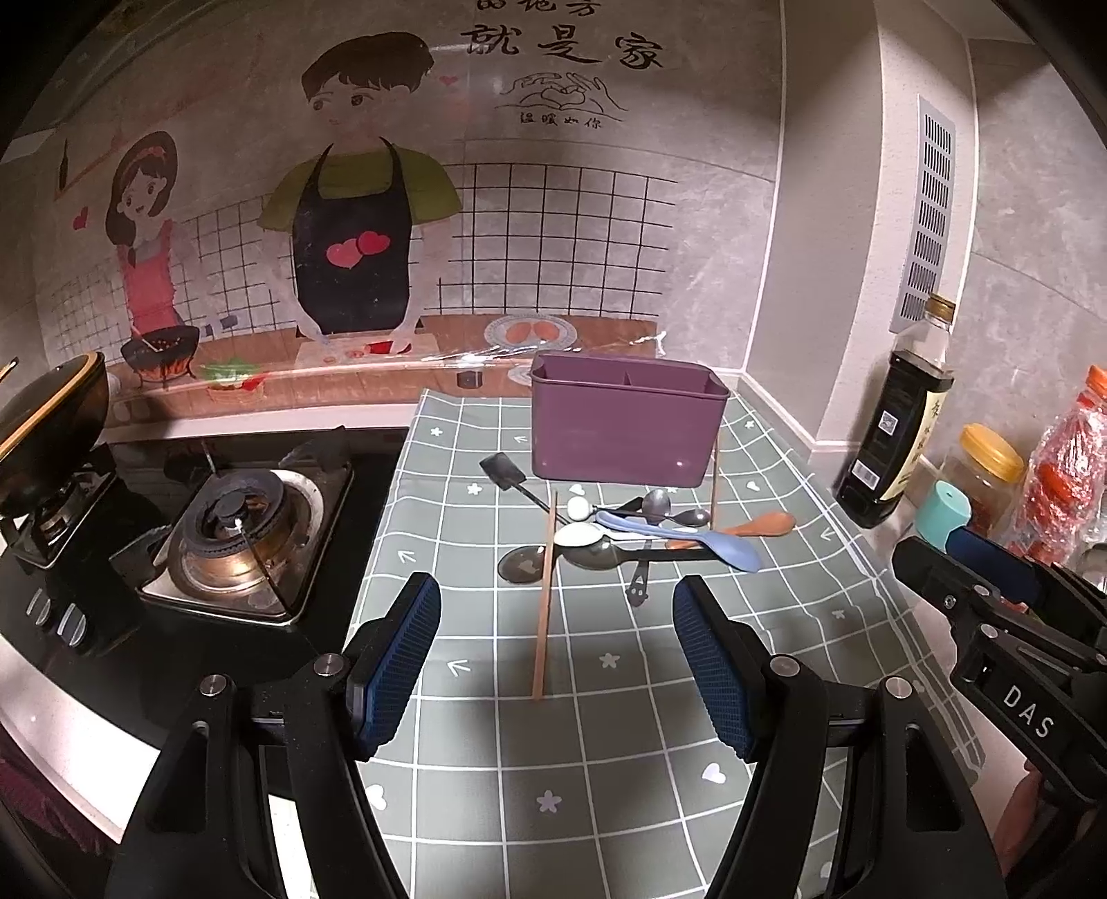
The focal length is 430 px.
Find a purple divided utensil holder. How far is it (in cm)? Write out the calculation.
Pixel: (609, 420)
Edges: (532, 414), (719, 425)
Size in pixels = √((719 − 532)² + (425 − 414)²) = 187 px
Physical size ≈ 17.9 cm
Distance from the camera = focal length × physical size ÷ size in pixels = 430 × 17.9 ÷ 187 = 41.2 cm
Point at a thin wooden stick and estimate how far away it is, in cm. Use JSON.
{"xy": [551, 519], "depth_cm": 37.4}
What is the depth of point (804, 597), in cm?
30.6
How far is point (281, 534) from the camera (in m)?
0.31
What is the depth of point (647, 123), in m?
0.38
